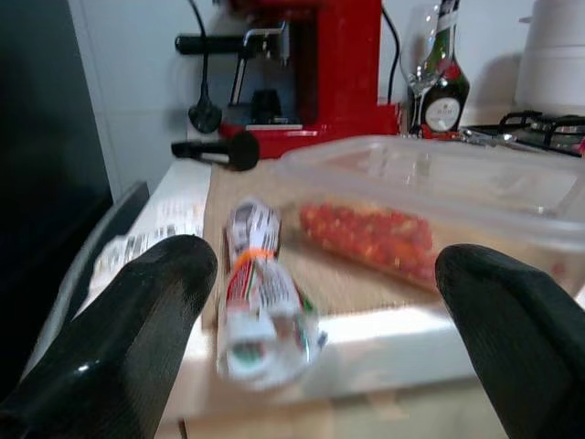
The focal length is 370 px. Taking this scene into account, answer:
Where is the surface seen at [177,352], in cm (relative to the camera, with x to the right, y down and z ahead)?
(-2.7, 3.0, 8.3)

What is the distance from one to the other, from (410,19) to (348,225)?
490mm

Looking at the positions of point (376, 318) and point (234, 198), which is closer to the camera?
point (376, 318)

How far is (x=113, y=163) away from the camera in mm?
701

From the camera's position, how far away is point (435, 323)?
0.186 meters

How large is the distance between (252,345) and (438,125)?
0.623 metres

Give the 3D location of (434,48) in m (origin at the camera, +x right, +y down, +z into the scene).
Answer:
(0.235, -0.291, 0.623)

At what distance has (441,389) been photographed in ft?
0.708

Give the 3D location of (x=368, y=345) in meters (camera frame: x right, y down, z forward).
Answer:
(0.035, 0.061, 0.180)

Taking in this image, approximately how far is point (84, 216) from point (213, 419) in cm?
44.1

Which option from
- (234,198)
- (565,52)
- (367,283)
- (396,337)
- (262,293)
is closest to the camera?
(262,293)

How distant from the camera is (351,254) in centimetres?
22.4

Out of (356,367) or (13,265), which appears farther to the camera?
(13,265)

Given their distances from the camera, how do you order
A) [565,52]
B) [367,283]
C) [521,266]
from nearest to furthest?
1. [521,266]
2. [367,283]
3. [565,52]

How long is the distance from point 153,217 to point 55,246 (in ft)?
0.711

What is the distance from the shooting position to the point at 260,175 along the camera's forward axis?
0.437 meters

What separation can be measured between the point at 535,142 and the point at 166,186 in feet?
1.739

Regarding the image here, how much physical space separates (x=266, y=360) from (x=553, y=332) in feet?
0.310

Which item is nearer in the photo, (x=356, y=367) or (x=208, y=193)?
(x=356, y=367)

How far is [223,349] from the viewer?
0.125 m

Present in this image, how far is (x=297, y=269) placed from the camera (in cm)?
22.5

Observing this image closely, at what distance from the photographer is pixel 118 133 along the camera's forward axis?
0.682m

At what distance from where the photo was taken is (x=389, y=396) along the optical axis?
210mm
